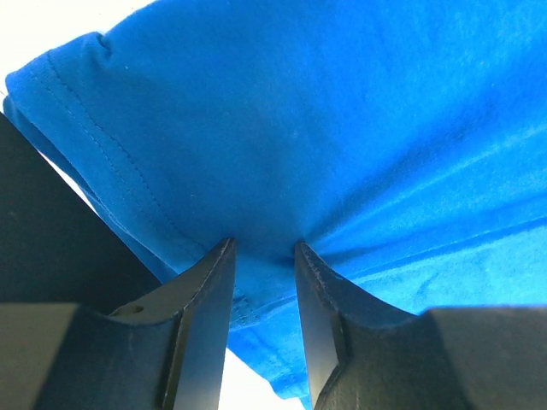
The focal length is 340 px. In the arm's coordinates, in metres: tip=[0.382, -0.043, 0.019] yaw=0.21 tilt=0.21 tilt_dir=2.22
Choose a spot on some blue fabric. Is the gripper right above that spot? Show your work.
Blue fabric: pixel (371, 131)
Where the gripper would land: (263, 248)
Offset right in the picture ≈ 0.036 m
Offset up in the picture ≈ 0.058 m
Picture right, in the arm's axes = (cos(yaw), sin(yaw)) = (cos(0.21), sin(0.21)) = (0.978, 0.208)
Picture up, in the arm's axes = (-sin(yaw), cos(yaw)) = (-0.208, 0.978)
Move = offset right × picture right + offset up × picture up = 0.036 × (0.978, 0.208) + 0.058 × (-0.208, 0.978) = (0.023, 0.064) m
Target = tip + move = (0.382, -0.043) + (0.023, 0.064) = (0.405, 0.021) m
Distance to move = √(0.023² + 0.064²) = 0.068 m
Lined up (within 0.02 m)? 0.068 ≥ 0.02, so no
